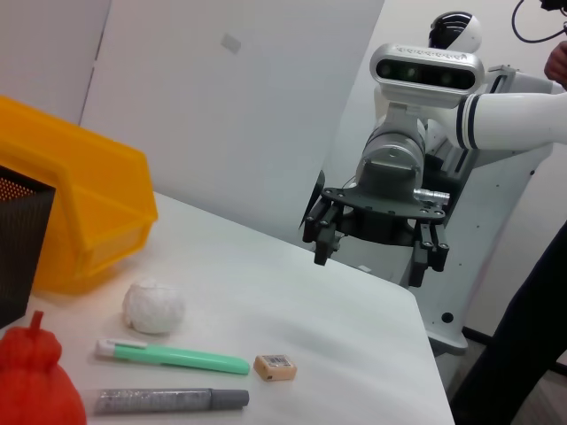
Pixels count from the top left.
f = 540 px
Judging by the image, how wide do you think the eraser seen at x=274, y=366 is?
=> 2.3 centimetres
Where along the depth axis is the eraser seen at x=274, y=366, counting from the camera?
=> 46.7 centimetres
